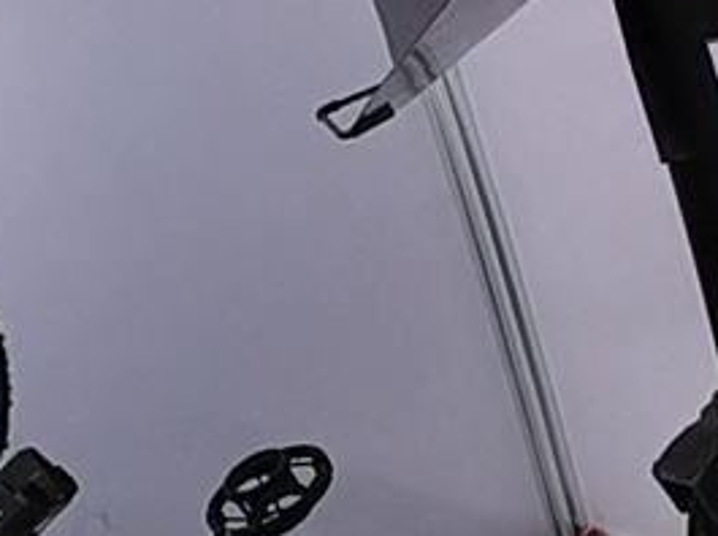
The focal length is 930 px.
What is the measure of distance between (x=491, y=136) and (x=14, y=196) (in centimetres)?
44.9

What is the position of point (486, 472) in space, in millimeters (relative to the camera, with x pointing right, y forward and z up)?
(128, 910, -206)

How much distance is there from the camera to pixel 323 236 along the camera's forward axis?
85.0 centimetres

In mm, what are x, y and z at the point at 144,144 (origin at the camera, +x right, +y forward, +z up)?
(-185, 778, 106)

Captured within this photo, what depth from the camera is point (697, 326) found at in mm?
722

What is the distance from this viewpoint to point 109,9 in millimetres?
770

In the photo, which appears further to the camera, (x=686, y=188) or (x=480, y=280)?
(x=480, y=280)

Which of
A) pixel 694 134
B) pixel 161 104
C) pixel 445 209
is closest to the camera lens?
pixel 694 134

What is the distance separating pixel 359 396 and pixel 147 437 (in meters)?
0.203

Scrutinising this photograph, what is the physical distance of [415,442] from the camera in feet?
2.879

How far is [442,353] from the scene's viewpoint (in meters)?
0.897

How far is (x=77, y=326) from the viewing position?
742mm

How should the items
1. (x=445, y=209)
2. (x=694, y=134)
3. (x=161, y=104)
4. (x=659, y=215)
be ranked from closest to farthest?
(x=694, y=134), (x=659, y=215), (x=161, y=104), (x=445, y=209)

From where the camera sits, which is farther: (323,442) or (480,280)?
(480,280)

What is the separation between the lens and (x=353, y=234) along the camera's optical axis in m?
0.865

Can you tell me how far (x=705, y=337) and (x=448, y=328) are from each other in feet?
0.883

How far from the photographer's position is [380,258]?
2.870 ft

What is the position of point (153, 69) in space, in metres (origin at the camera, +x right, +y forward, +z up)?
(-0.181, 0.786, 0.175)

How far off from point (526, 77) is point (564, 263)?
0.580ft

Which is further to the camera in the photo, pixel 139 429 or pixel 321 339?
pixel 321 339

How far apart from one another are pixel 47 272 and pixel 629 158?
490mm

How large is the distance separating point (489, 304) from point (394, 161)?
174 mm

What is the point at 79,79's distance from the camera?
75.5 centimetres
